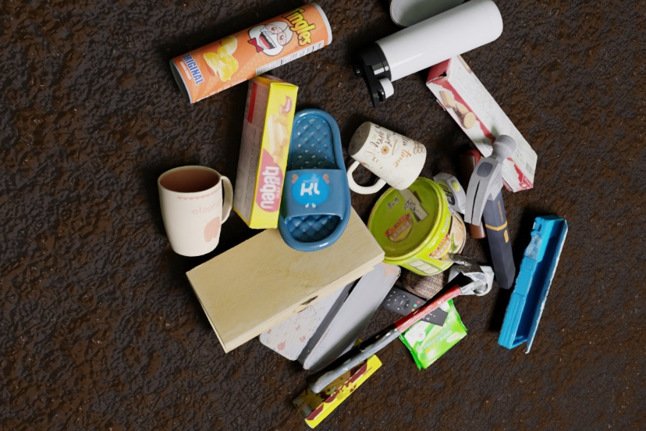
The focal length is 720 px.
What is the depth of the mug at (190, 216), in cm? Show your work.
Opposite edges: (195, 165), (195, 256)
Real size across the line of sight ≈ 12.5 cm
Apparent size = 256 − 165 = 91 px
Depth = focal length × real size / apparent size = 720 × 12.5 / 91 = 98.9 cm
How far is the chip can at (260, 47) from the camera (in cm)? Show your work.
Opposite edges: (176, 82), (327, 17)
Real size across the line of sight ≈ 22.1 cm
Apparent size = √((327 − 176)² + (82 − 17)²) = 164 px
Depth = focal length × real size / apparent size = 720 × 22.1 / 164 = 97.0 cm
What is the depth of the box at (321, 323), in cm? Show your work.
Opposite edges: (268, 347), (400, 267)
Real size across the line of sight ≈ 24.4 cm
Apparent size = √((400 − 268)² + (347 − 267)²) = 154 px
Depth = focal length × real size / apparent size = 720 × 24.4 / 154 = 114.1 cm
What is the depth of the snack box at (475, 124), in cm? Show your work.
Opposite edges: (437, 64), (532, 187)
Real size across the line of sight ≈ 25.3 cm
Apparent size = √((532 − 437)² + (187 − 64)²) = 155 px
Depth = focal length × real size / apparent size = 720 × 25.3 / 155 = 117.5 cm
